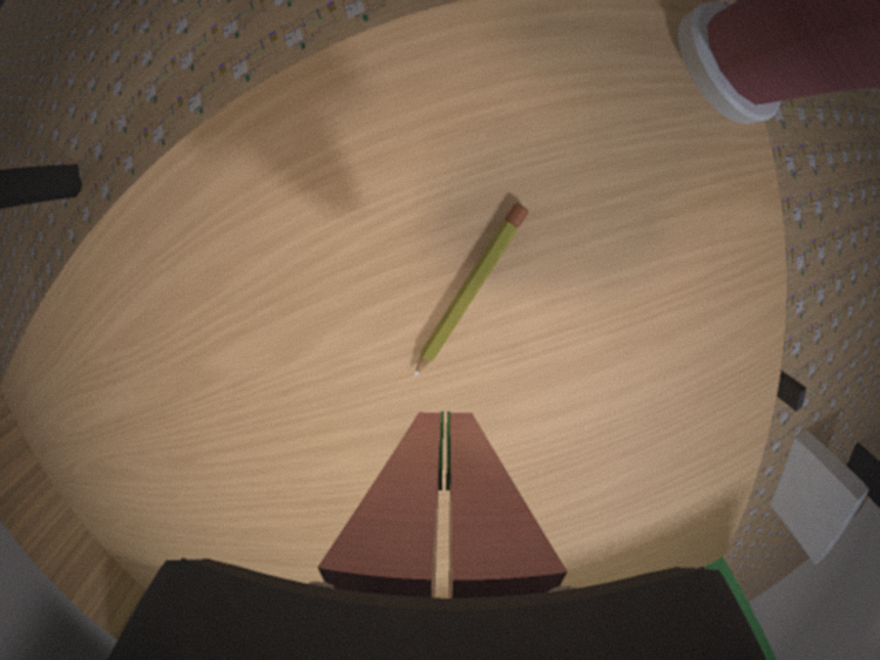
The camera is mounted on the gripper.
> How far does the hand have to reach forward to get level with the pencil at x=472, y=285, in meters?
about 0.08 m
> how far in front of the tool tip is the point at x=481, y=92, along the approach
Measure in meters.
about 0.09 m
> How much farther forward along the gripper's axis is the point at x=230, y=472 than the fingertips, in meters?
about 0.09 m
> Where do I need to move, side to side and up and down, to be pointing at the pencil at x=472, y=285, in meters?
right: 0.01 m, up: 0.03 m
